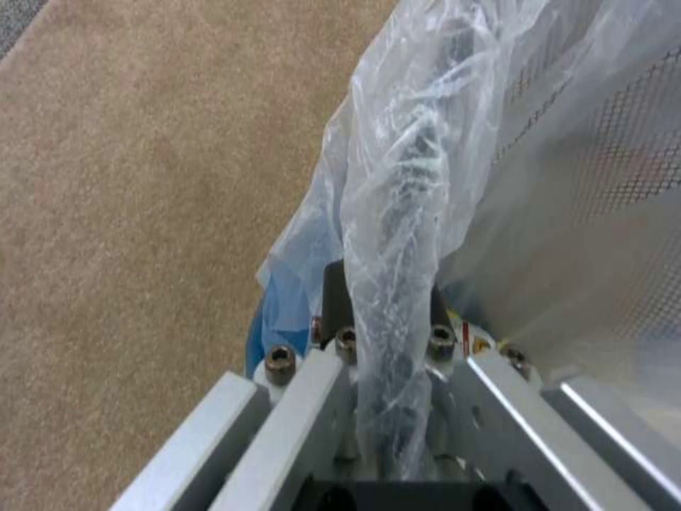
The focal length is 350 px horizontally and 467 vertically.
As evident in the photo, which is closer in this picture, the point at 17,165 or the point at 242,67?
the point at 17,165

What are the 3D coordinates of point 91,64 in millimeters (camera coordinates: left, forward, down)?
(284, 386, -165)

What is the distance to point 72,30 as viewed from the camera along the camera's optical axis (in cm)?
39.2

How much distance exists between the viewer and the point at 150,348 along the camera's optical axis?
324 millimetres

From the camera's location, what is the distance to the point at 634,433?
0.07 meters

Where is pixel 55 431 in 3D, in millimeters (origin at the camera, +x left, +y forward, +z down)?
(245, 291, 111)

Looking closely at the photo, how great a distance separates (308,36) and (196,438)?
1.537 ft

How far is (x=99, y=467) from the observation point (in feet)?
0.96

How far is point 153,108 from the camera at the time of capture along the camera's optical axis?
38.9 centimetres

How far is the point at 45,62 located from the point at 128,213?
0.548ft

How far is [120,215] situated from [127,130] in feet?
0.25

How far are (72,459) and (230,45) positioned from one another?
371 millimetres

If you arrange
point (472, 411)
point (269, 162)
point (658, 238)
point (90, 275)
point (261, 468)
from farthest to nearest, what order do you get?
1. point (269, 162)
2. point (90, 275)
3. point (658, 238)
4. point (472, 411)
5. point (261, 468)

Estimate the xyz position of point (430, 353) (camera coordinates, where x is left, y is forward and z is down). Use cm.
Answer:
(-2.7, 10.5, 2.2)

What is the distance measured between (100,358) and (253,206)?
18.1 centimetres

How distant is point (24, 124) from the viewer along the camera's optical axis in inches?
13.90

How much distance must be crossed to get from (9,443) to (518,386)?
387mm

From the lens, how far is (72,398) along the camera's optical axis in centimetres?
30.0

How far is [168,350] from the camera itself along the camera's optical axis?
32.8 cm

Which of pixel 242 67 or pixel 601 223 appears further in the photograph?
pixel 242 67

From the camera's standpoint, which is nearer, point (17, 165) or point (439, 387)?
point (439, 387)

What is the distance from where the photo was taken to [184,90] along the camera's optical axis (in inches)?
15.86

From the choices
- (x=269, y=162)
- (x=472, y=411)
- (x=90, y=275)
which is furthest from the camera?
(x=269, y=162)
